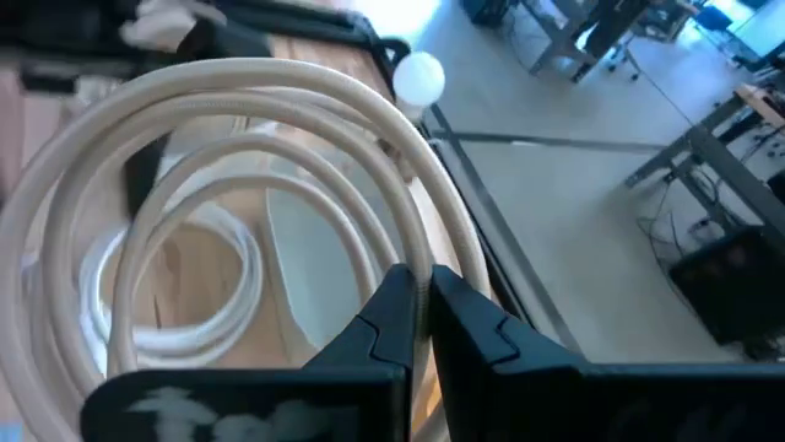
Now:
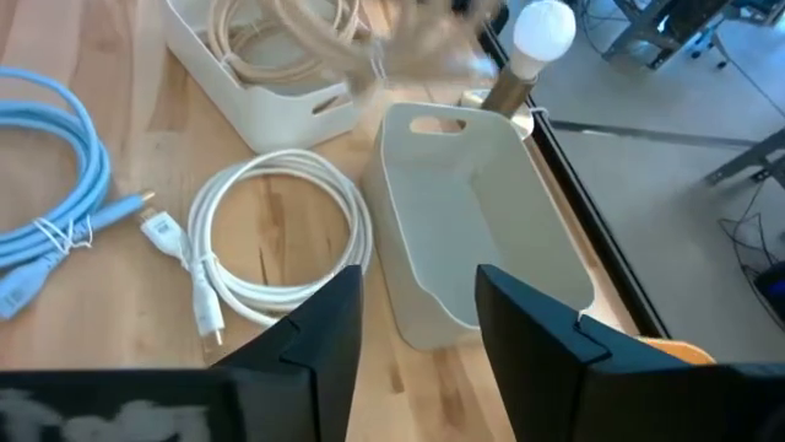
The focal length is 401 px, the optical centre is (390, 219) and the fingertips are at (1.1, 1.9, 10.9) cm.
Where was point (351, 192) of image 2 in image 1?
[243, 234]
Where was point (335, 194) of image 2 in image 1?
[228, 238]
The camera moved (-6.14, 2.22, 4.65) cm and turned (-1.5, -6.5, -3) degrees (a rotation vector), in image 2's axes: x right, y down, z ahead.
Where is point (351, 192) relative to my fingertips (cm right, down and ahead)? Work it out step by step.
In image 1: (243, 234)
Lens distortion: small
Corrected for the turn = (243, 234) rotated by (1.5, 6.5, 3) degrees = (292, 217)
Shift in x = 292 - 351 = -59 px
Pixels from centre = 292 - 390 = -98 px
Depth = (focal length * move right - pixels from centre * move ahead) / shift = (401 * (-6.14) - (-98) * 4.65) / (-59) = (-2462.14 - (-455.7)) / (-59) = -2006.44 / (-59) = 34.0 cm
Right of the camera = (x - centre x) * depth / focal length = (351 - 390) * 34.0 / 401 = -3.3 cm
Down from the camera = (y - centre y) * depth / focal length = (192 - 219) * 34.0 / 401 = -2.3 cm
From the fingertips = (right, down, depth) - fingertips = (-3.3, -2.3, 34.0) - (1.1, 1.9, 10.9) = (-4.4, -4.2, 23.1) cm
Between the fingers? no
